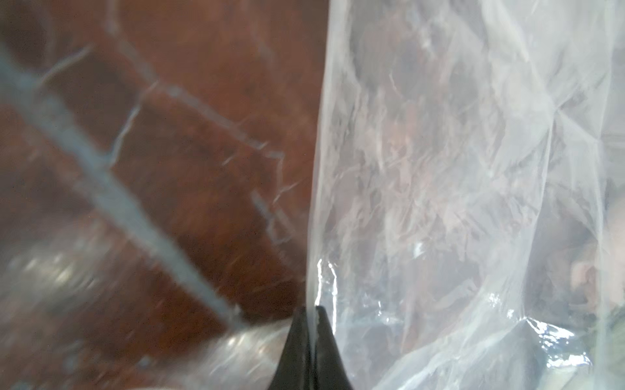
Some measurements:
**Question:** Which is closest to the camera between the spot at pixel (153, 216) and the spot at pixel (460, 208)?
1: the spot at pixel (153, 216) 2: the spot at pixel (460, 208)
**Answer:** 1

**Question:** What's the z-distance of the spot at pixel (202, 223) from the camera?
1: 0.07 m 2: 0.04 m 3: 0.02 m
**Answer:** 1

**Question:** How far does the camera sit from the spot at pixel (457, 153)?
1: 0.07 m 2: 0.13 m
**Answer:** 2

